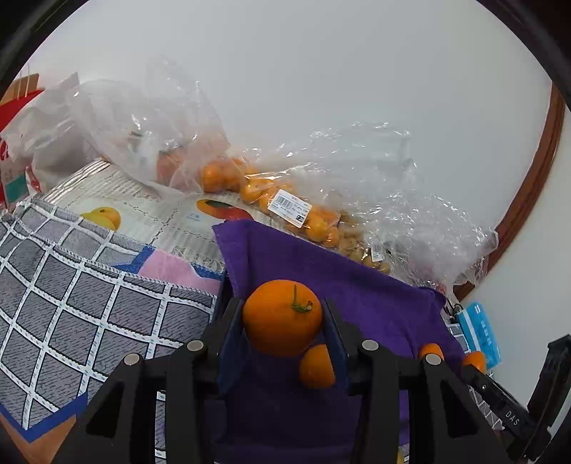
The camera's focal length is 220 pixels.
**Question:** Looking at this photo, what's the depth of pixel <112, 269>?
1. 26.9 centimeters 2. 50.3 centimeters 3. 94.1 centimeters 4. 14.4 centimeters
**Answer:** 4

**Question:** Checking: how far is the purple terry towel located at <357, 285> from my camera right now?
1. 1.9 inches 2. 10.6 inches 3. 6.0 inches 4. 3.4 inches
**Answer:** 2

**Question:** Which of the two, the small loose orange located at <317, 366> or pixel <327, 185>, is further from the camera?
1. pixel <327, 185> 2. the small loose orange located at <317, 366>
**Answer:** 1

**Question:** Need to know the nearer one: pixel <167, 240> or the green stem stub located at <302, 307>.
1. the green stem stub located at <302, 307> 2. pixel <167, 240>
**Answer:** 1

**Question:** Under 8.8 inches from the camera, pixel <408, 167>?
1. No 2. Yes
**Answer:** 1

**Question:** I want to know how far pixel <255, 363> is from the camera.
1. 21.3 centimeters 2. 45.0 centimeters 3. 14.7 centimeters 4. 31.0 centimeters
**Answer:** 3

